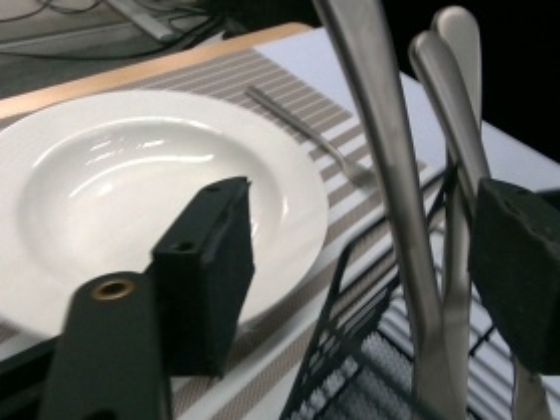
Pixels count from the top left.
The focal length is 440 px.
The spot at pixel (167, 137) is at a depth of 337mm.
Of the spot at pixel (356, 15) and the spot at pixel (265, 91), the shallower in depth is the spot at pixel (356, 15).
Of the spot at pixel (412, 278) and the spot at pixel (7, 3), the one in front from the camera's view is the spot at pixel (412, 278).
From the lens, the spot at pixel (73, 272) is about 257mm away.
The camera's distance to the spot at pixel (420, 47) comes out to 142mm.
Between the spot at pixel (167, 137) and the spot at pixel (356, 15), the distance is 258mm.
